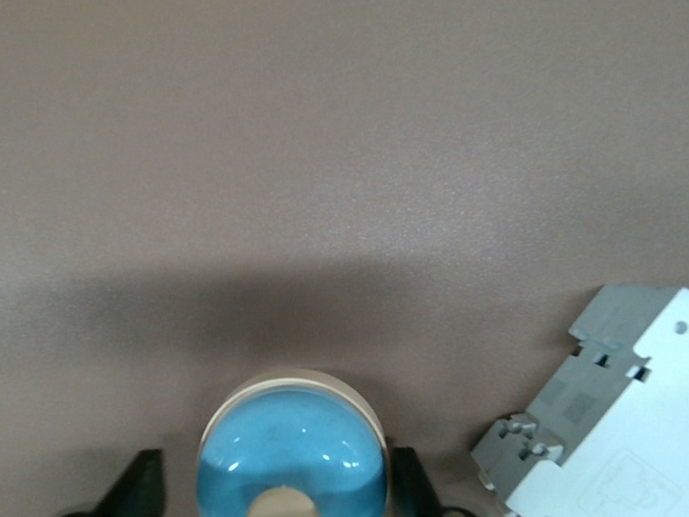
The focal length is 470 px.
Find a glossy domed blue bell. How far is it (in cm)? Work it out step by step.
Pixel: (291, 486)
Endpoints: (197, 475), (387, 475)
Size in pixels = 387 - 197 = 190 px
True size ≈ 5.5 cm
Depth = focal length * true size / size in pixels = 470 * 5.5 / 190 = 13.6 cm
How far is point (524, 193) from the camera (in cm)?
15.1
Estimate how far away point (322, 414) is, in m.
0.136
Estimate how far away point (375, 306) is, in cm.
15.7
